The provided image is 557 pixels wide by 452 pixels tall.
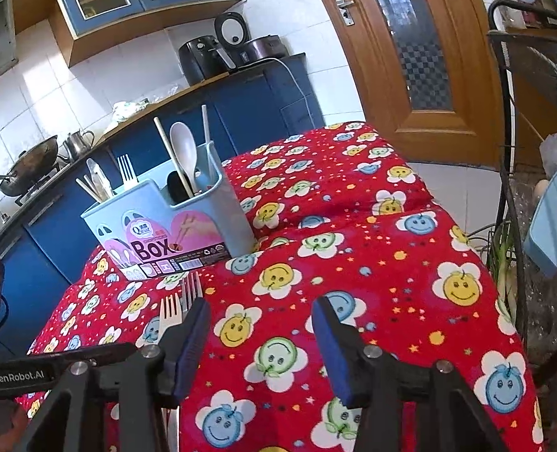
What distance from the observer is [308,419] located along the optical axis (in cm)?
10.6

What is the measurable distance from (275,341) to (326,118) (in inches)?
64.14

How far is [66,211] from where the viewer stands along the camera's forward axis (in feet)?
1.940

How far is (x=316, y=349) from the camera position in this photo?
0.465 ft

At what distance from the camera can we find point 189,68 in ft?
3.679

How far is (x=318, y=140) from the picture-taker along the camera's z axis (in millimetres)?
441

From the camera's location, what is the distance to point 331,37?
114.2 cm

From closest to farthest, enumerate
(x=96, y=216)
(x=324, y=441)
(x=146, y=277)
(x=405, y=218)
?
1. (x=324, y=441)
2. (x=405, y=218)
3. (x=96, y=216)
4. (x=146, y=277)

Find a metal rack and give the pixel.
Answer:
[505,103]

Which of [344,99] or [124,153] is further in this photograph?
[344,99]

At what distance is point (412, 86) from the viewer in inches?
42.83

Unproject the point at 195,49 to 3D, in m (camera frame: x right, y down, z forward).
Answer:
(-0.401, -0.906, 1.024)

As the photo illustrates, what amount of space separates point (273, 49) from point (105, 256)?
1.393 meters

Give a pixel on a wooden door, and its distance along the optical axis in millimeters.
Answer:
(417, 45), 907 millimeters

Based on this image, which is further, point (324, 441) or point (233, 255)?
point (233, 255)

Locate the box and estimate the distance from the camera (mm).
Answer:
(171, 219), 235 mm

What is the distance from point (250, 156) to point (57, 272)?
2.312ft

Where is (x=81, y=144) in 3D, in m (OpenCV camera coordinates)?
(-0.892, -0.391, 0.873)

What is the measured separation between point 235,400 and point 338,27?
1558mm

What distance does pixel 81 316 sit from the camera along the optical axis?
26.0 centimetres

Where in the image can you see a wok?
[30, 161]
